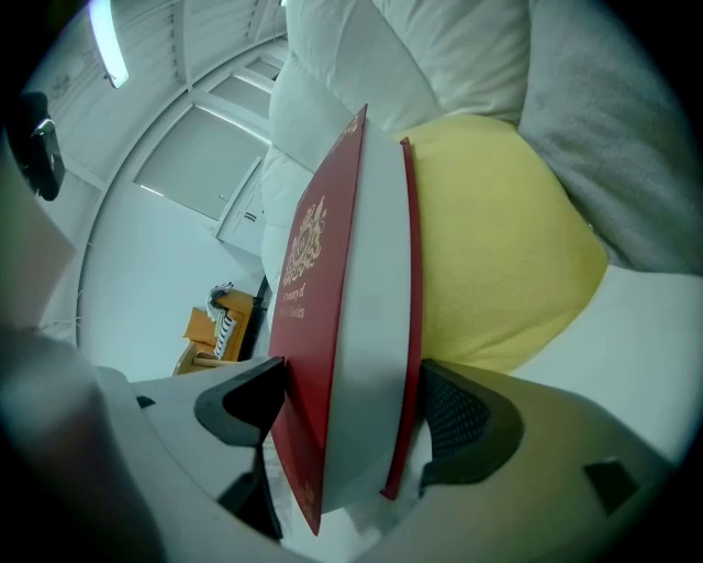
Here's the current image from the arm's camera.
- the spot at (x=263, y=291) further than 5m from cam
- no
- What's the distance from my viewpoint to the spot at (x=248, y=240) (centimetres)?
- 159.5cm
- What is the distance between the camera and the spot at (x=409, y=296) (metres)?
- 0.074m
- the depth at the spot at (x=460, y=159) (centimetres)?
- 8.6cm
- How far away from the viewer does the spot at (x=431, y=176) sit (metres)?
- 0.099m
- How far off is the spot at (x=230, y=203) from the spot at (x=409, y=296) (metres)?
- 1.982m
